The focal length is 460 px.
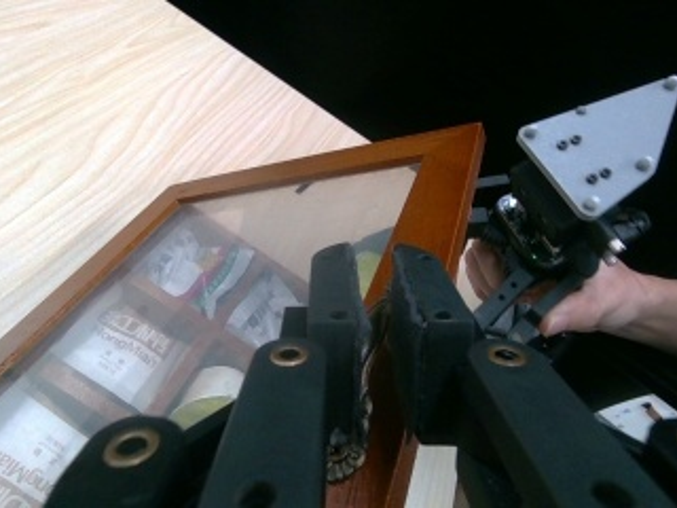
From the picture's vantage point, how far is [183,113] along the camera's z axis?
1.372 feet

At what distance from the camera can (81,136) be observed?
35.0 cm

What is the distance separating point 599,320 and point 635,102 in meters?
0.143

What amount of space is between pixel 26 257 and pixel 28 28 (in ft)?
0.772

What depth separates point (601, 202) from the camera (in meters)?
0.196

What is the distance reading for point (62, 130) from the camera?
345 mm

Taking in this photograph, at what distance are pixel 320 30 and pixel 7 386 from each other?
82.4 cm

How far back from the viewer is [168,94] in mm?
423

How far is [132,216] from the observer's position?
1.088ft

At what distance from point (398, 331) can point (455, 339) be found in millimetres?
16

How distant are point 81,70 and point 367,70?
0.597 metres

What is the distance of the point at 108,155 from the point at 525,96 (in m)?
0.741

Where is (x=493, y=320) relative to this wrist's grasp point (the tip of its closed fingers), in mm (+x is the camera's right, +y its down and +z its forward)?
(75, 28, 132)

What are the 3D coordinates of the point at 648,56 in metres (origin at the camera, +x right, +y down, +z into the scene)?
(0.505, -0.323, 0.755)

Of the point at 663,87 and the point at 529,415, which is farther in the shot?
the point at 663,87

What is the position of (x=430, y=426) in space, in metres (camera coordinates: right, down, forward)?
(0.016, 0.031, 0.083)

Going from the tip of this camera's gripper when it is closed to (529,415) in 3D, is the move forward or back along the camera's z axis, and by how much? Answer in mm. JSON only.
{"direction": "back", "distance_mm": 53}

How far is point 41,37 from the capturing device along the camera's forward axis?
38.8cm

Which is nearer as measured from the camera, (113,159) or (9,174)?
(9,174)

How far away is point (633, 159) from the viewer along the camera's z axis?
203 millimetres

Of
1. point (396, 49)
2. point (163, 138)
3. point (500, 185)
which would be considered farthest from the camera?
point (396, 49)

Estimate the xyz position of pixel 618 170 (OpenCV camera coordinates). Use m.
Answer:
(0.122, -0.036, 0.202)

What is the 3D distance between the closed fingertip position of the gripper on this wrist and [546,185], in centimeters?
16.7

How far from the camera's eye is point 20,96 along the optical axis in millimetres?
345

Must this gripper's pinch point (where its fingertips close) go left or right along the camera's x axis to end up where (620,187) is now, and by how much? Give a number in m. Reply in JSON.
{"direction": "right", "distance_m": 0.113}

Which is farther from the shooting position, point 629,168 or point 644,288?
point 644,288

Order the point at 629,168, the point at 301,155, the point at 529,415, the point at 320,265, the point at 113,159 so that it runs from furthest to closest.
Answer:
the point at 301,155, the point at 113,159, the point at 629,168, the point at 320,265, the point at 529,415
